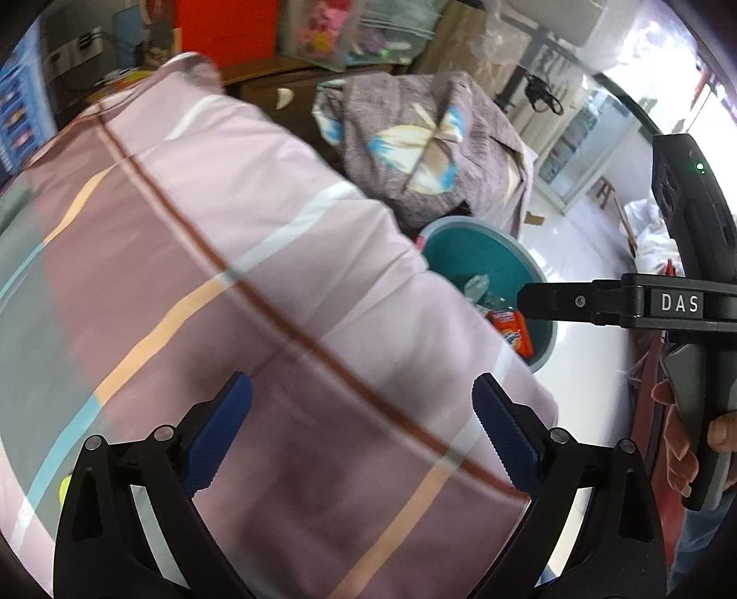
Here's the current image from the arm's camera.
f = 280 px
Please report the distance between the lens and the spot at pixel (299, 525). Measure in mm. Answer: Looks like 126 mm.
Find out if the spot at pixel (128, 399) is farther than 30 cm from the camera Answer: no
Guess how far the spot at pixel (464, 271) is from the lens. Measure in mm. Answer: The camera is 438 mm from the spot at pixel (464, 271).
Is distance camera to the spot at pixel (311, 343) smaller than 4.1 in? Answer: no
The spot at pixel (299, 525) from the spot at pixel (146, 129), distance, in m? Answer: Somewhere around 0.41 m.
